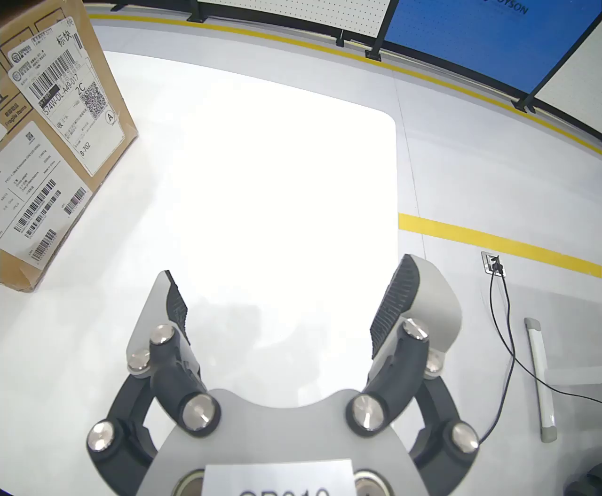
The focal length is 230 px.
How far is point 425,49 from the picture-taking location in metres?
1.701

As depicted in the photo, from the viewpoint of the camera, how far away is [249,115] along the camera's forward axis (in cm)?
34.7

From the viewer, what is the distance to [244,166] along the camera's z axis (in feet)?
0.990

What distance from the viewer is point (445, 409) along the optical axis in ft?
0.230

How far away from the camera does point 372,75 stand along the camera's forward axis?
1.634m

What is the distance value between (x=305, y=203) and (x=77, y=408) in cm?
28.9

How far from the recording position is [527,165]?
1.416m

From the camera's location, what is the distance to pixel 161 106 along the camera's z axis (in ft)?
1.092

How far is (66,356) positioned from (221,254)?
0.523 ft

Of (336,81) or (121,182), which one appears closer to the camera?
(121,182)

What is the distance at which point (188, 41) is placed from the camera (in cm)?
154.0

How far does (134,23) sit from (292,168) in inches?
96.38

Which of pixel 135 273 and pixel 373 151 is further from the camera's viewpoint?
pixel 373 151

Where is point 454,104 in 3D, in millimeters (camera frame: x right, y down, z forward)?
(1198, -1067, 1616)

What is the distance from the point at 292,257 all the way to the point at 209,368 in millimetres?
130

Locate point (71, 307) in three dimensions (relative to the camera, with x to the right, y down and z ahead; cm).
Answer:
(-21.1, 5.8, 20.3)

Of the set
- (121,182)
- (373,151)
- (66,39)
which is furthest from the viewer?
(373,151)

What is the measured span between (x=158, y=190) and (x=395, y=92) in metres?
1.885

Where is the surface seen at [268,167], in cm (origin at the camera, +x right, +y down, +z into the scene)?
(-3.7, -10.5, 30.6)

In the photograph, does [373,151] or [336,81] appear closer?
[373,151]

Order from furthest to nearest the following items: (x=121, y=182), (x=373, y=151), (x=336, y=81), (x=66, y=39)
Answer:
(x=336, y=81) > (x=373, y=151) > (x=121, y=182) > (x=66, y=39)

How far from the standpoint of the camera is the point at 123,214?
251 mm

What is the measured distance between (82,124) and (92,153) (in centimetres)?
3.2
